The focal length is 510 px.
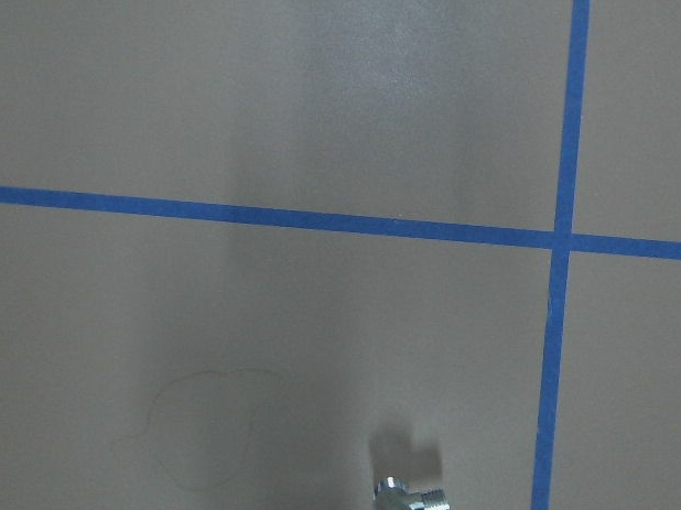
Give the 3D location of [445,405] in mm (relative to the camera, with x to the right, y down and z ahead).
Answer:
(61, 87, 294)

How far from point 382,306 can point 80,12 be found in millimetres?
250

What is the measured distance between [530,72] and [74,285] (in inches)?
11.62

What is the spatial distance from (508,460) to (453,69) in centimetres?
22.9

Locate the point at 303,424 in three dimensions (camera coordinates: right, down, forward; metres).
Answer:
(-0.021, 0.099, 0.296)

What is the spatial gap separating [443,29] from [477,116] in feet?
0.180

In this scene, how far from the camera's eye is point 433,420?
0.294m

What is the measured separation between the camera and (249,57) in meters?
0.299

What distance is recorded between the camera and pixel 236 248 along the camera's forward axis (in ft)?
0.978

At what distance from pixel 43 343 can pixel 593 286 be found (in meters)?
0.323

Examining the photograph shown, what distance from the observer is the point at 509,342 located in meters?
0.293

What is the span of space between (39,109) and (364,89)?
0.193 meters

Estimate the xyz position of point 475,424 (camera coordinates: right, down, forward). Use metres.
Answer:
(0.078, 0.098, 0.293)

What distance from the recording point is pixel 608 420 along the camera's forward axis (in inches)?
11.47

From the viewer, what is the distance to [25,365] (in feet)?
0.983

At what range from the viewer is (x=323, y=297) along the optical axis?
29.7 centimetres

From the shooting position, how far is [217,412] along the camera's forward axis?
297mm

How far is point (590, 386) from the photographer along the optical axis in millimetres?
292
